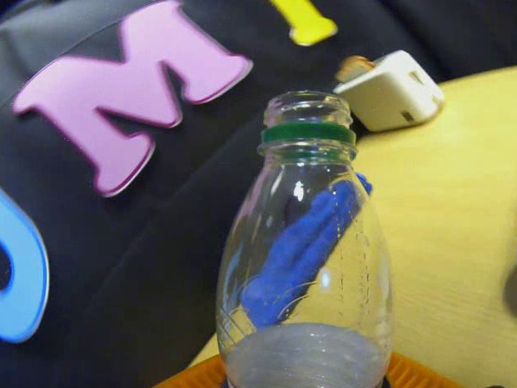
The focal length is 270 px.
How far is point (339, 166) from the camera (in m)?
0.084
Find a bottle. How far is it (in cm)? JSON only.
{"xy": [302, 292], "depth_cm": 7.5}
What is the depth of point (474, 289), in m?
0.162
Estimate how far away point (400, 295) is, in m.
0.213
